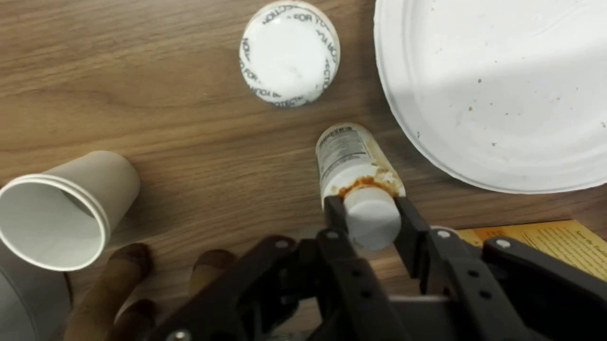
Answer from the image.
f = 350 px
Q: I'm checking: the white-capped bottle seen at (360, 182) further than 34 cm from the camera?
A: no
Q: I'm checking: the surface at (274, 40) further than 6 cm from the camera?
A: yes
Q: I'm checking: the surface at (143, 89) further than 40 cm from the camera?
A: no
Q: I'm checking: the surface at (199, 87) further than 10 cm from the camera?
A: yes
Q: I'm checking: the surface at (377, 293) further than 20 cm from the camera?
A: no
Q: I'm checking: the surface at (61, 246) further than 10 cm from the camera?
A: yes
